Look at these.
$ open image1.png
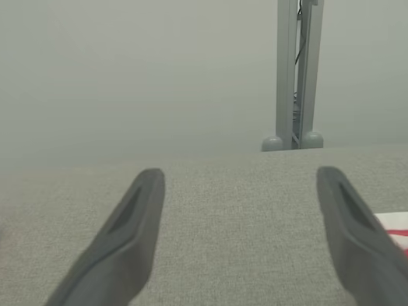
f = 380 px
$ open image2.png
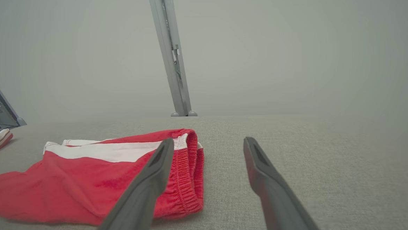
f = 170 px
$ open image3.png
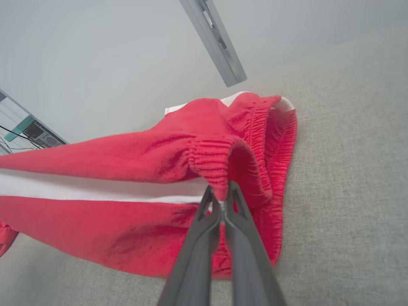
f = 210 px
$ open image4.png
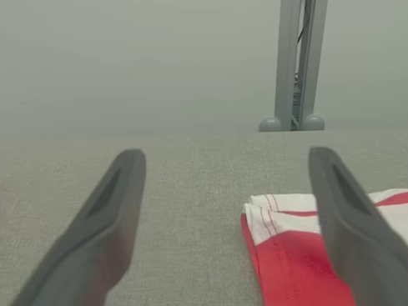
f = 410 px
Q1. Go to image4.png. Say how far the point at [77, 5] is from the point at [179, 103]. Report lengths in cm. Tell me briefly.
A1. Somewhere around 22.2 cm.

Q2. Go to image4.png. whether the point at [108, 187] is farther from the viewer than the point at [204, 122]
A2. no

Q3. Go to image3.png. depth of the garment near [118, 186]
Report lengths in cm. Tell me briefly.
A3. Close to 15.9 cm.

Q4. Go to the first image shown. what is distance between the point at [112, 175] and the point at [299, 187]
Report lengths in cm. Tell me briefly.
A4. Close to 18.9 cm.

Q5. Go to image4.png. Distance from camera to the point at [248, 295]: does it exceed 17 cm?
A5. yes

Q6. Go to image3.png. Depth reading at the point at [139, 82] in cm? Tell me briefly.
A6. Maybe 77.5 cm.

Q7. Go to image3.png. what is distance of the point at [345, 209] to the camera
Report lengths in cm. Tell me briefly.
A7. About 12.2 cm from the camera.

